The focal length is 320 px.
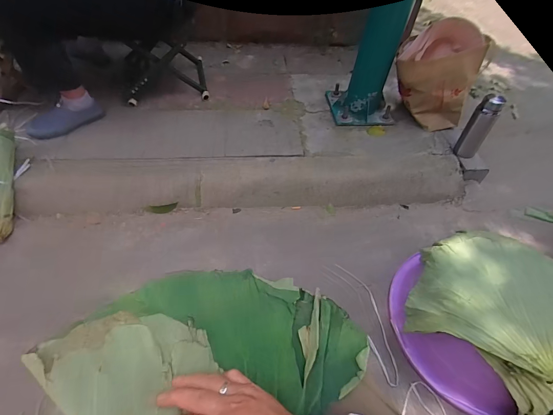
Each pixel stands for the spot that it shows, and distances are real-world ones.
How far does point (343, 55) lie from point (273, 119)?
0.71m

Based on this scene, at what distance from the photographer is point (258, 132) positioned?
126.1 cm

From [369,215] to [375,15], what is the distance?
0.72 m

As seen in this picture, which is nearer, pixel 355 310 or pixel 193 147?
pixel 355 310

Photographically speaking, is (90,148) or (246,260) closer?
(246,260)

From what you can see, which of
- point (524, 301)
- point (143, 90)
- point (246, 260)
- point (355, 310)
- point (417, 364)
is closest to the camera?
point (524, 301)

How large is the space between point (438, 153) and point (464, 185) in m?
0.16

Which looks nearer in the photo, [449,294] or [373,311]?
[449,294]

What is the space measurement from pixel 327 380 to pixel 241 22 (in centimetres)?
179.7

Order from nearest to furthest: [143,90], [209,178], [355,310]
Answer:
[355,310]
[209,178]
[143,90]

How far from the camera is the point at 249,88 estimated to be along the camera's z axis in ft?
4.91

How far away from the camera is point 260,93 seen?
4.839 feet

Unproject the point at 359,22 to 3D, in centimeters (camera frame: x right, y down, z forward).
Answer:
(42.1, -94.3, 162.6)

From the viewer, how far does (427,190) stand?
1181 millimetres

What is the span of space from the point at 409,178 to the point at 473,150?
271mm

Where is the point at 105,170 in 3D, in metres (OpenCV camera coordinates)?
(-0.602, -0.131, 1.124)

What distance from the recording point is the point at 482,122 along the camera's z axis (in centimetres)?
114.0

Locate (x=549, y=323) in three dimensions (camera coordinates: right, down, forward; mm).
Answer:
(555, 236, 649)

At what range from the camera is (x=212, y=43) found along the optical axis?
1.72 metres

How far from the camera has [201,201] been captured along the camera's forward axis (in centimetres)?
112.1

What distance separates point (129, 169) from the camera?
3.708ft

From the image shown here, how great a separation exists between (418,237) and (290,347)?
86.1cm

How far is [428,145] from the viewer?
1.27 metres
